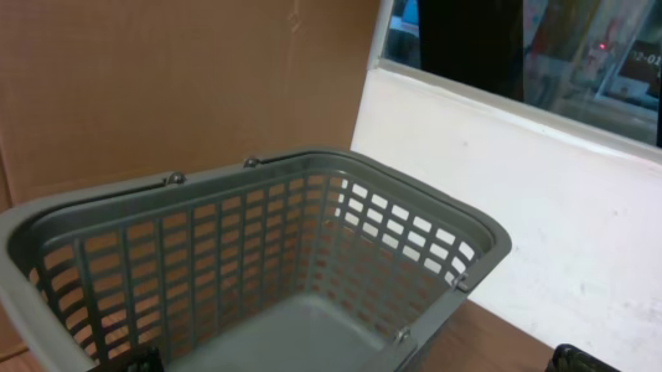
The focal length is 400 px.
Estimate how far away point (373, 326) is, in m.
0.616
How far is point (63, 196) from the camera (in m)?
0.333
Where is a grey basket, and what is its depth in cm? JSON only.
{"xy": [180, 262], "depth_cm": 44.2}
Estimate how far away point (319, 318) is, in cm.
63.8
